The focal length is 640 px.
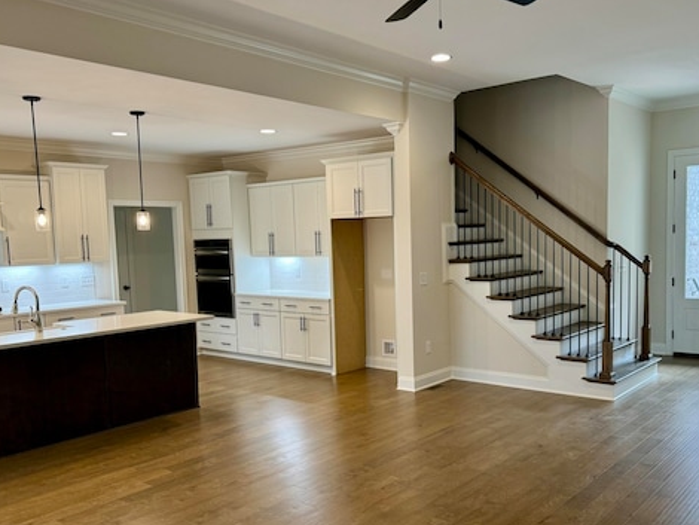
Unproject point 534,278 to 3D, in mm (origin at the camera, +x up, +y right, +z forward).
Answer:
(-187, 2076, 7172)

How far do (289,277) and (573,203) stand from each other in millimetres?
3661

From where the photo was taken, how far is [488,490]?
3.80m

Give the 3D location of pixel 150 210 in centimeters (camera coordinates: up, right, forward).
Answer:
(72, -276, 909)

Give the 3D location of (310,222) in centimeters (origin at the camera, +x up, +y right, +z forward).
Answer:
(47, -46, 766)

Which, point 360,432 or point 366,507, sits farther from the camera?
point 360,432

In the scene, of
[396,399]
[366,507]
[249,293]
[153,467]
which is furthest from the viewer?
[249,293]

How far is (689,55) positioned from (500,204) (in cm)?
243

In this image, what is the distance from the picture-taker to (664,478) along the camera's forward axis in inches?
153

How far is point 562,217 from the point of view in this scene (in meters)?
6.98

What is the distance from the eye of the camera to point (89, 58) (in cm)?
389

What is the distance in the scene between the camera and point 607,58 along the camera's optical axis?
18.2 ft

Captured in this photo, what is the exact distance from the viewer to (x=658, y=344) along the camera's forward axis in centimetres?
772

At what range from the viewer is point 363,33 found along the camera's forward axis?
4681 millimetres

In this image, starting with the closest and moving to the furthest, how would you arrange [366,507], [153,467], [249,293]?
[366,507]
[153,467]
[249,293]

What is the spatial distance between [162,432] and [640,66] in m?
5.24

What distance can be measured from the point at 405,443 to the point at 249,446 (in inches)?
46.0

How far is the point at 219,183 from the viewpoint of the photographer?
27.5 ft

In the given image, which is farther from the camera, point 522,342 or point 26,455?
point 522,342

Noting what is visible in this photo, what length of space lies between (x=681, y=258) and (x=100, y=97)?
6.41m

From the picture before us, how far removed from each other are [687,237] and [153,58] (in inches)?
244

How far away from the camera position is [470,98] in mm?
7694
